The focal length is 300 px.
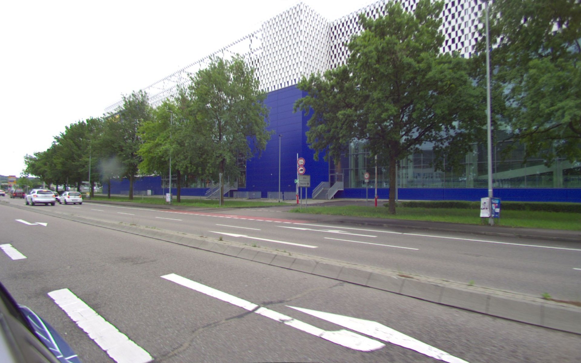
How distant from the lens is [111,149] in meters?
48.8

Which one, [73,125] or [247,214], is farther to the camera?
[73,125]

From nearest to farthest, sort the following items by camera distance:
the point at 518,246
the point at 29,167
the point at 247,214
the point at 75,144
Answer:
the point at 518,246, the point at 247,214, the point at 75,144, the point at 29,167

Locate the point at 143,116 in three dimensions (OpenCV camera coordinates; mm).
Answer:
(-23485, -10277, 49691)

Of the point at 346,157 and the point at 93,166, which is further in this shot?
the point at 93,166

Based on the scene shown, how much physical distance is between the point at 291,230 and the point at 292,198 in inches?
1296

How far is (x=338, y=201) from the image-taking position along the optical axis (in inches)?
1615

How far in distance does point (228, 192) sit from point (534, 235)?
154ft

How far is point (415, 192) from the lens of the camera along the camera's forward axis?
40.1 meters

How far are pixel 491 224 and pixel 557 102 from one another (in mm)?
5356

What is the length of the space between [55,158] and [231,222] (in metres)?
63.0

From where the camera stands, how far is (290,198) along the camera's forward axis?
4295 cm

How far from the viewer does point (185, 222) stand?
1518 cm

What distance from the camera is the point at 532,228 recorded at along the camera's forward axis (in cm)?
1238

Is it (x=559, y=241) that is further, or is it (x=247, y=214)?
(x=247, y=214)

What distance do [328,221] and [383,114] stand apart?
243 inches

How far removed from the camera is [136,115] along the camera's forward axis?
164ft

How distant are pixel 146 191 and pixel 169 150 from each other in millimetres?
48288

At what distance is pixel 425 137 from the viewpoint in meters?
21.8

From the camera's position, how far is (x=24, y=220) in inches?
625

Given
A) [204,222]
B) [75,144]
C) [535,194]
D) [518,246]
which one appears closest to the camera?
[518,246]

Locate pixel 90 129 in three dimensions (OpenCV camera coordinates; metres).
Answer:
(-40.97, -10.52, 63.29)

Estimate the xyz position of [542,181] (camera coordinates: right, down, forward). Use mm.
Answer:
(26834, 115, 31624)
